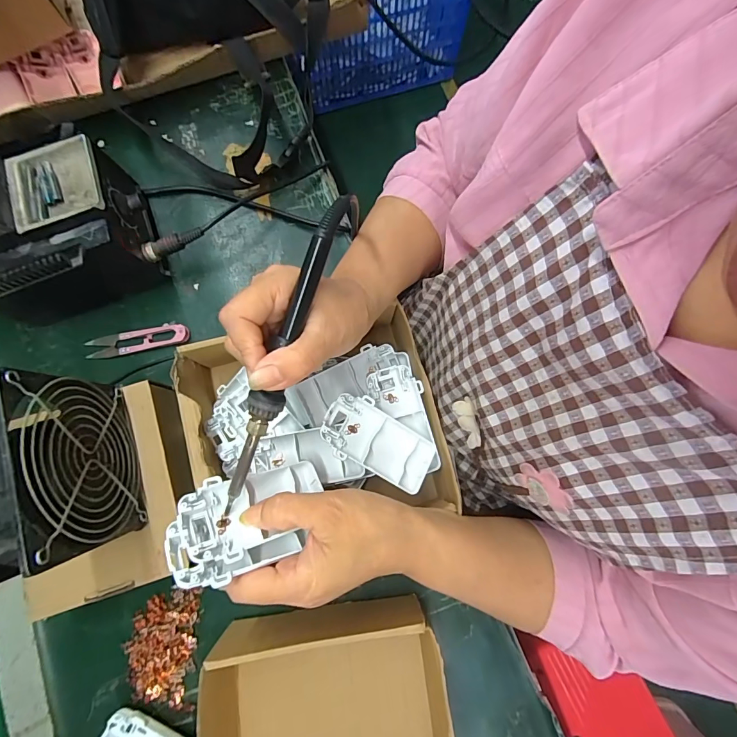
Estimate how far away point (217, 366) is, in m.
0.304
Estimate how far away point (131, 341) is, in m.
0.395
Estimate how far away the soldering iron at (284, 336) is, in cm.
24.6
